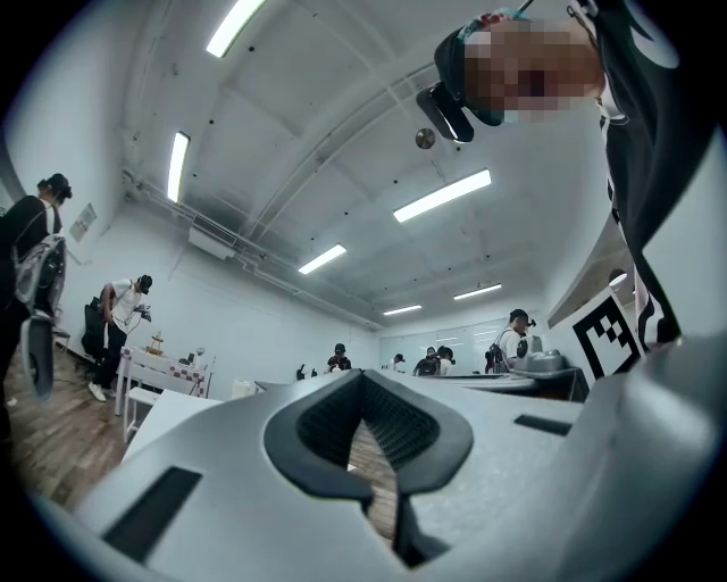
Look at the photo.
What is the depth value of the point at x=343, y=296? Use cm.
558.6 cm
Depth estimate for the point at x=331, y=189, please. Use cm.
249.2 cm
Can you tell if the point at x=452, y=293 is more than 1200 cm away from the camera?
no
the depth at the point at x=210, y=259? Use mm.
2851 mm
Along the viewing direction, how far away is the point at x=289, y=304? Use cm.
416.8 cm
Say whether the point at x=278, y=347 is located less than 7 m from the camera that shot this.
yes
